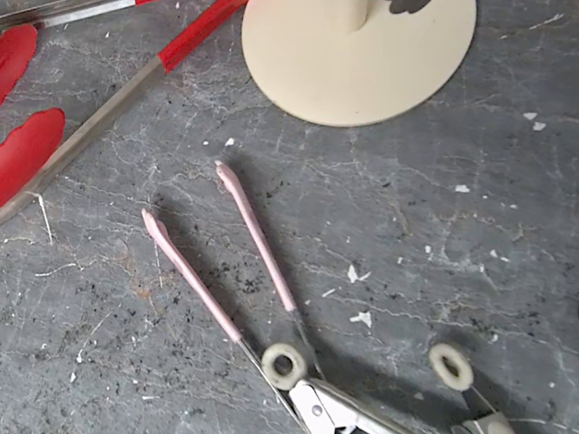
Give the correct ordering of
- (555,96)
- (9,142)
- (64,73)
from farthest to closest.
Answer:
1. (64,73)
2. (555,96)
3. (9,142)

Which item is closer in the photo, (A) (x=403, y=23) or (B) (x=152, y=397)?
(B) (x=152, y=397)

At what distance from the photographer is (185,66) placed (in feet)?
1.330

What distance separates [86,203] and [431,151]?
22.4cm

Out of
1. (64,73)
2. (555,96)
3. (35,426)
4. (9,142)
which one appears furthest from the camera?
(64,73)

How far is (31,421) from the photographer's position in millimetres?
347

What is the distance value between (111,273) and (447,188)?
21.1 cm

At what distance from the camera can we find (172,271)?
36.9 cm

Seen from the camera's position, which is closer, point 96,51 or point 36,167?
point 36,167

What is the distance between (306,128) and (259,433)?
180 millimetres

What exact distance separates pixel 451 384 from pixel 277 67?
20.5cm

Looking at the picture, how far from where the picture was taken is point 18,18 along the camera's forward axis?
415 millimetres

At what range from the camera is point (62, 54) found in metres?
0.416

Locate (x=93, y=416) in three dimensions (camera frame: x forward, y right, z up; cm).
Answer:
(34.6, -12.6, -12.2)

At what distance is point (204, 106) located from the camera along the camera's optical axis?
1.300 feet

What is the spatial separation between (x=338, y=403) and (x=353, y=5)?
0.218 metres

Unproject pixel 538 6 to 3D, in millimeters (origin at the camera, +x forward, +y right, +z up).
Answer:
(399, 137, 117)

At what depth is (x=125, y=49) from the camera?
0.413m

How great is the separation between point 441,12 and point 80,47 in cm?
24.9

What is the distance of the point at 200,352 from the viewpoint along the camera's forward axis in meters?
0.354

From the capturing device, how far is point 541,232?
36.5cm

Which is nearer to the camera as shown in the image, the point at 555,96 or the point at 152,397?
the point at 152,397

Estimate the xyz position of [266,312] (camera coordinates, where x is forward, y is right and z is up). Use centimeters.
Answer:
(35.9, -1.8, -5.5)
